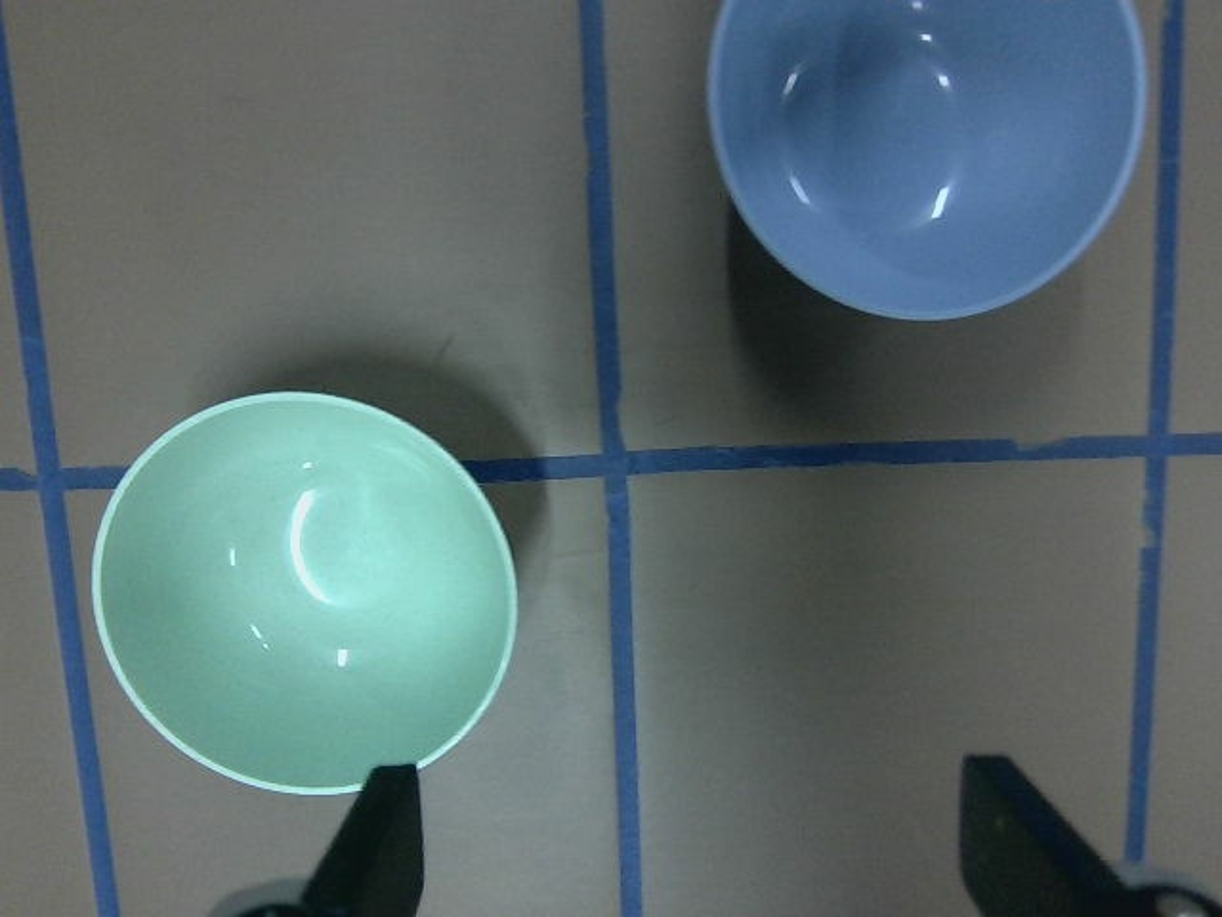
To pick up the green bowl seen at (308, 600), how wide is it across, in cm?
It's about 14.7 centimetres across.
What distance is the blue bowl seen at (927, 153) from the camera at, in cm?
It's about 36.0 centimetres away.
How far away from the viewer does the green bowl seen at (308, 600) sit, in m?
0.383 metres, roughly.
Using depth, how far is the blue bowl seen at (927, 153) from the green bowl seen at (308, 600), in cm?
About 32.0 centimetres.
